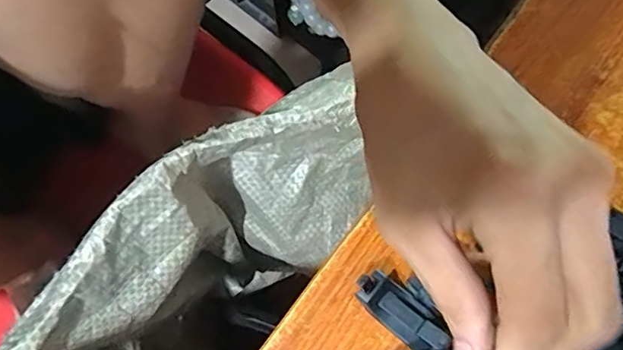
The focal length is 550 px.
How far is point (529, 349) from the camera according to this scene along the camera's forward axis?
0.481 feet

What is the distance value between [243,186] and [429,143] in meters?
0.23

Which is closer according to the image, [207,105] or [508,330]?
[508,330]

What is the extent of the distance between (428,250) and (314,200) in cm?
22.8

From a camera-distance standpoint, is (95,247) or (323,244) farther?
(323,244)

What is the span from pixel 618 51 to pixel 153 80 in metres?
0.24

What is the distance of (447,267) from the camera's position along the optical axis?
0.541 ft

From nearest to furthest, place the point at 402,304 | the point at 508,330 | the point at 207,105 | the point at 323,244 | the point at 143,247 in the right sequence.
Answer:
1. the point at 508,330
2. the point at 402,304
3. the point at 143,247
4. the point at 323,244
5. the point at 207,105

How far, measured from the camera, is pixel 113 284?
302mm

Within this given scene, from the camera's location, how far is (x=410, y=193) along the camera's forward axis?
0.16 m

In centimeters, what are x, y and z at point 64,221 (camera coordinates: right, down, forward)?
(-19.3, 3.7, 43.2)

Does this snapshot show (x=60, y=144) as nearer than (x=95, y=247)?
No

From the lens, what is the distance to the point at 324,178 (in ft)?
1.28

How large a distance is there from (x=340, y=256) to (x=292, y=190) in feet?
0.42

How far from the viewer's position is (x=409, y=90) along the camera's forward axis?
16.3 cm

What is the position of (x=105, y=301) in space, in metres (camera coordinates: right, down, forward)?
(-0.115, 0.071, 0.306)

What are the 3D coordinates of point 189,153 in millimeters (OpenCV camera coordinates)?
(-64, -11, 288)

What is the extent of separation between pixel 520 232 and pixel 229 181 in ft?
0.84

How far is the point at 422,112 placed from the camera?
158mm

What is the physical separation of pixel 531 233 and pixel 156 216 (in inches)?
8.44

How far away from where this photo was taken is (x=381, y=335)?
9.39 inches

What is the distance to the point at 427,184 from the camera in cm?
15.8

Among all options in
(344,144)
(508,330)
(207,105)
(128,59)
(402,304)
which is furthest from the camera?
(207,105)
